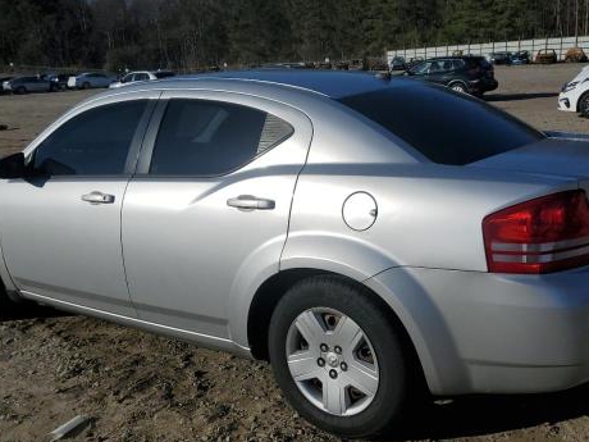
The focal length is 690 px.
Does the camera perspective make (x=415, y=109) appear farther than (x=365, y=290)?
Yes

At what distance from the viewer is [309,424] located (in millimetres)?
3213

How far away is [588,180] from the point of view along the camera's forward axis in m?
2.69

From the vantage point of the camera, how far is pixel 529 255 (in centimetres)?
255

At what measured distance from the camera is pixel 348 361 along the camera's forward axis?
2.94 metres

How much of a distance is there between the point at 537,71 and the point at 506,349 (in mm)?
51532

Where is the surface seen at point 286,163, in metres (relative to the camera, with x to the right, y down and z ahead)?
(-0.04, -0.26, 3.14)

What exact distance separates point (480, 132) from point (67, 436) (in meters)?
2.44

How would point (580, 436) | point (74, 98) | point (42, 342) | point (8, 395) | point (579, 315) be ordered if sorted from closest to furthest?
point (579, 315)
point (580, 436)
point (8, 395)
point (42, 342)
point (74, 98)

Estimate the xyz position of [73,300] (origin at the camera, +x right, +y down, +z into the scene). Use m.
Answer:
(-1.29, 0.46, 4.03)

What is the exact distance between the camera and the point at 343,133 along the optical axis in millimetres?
3078

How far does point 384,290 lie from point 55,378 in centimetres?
208

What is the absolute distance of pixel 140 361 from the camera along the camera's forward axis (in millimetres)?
3981

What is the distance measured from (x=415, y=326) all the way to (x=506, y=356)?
1.18 feet

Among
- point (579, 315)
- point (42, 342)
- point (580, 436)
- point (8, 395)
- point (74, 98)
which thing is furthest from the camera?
point (74, 98)

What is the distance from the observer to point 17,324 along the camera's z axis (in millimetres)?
4649

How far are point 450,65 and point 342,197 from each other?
2237 cm

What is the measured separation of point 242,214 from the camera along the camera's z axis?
316 cm

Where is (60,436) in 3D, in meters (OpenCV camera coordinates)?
(-1.08, 0.99, 3.17)

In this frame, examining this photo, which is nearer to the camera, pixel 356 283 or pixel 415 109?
pixel 356 283

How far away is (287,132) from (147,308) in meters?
1.21

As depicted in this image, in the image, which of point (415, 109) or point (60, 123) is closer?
point (415, 109)

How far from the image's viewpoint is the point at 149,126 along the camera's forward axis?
3.74 metres
